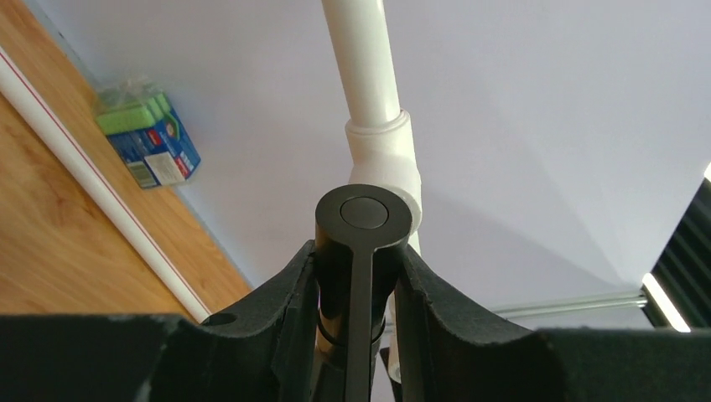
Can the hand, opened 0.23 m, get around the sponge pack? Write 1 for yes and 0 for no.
1
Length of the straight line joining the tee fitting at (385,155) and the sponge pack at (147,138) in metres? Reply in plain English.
Roughly 0.434 m.
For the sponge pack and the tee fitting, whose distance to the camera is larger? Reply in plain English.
The sponge pack is the farther one.
